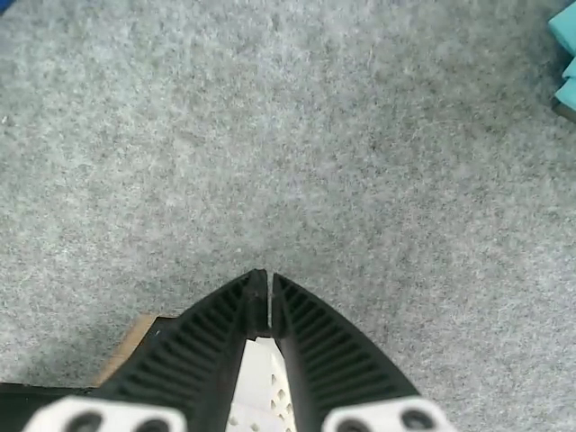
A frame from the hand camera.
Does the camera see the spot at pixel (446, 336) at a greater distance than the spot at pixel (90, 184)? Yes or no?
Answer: Yes
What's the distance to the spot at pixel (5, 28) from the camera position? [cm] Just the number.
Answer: 17.9
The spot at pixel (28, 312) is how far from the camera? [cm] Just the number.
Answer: 22.3
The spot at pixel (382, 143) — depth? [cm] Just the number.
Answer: 20.1
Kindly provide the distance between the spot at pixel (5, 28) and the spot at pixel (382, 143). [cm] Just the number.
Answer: 18.0
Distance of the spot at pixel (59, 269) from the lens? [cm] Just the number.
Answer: 21.6
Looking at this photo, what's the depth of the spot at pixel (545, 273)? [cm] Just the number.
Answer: 22.6
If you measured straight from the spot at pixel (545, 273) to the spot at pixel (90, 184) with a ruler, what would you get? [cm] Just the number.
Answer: 24.7
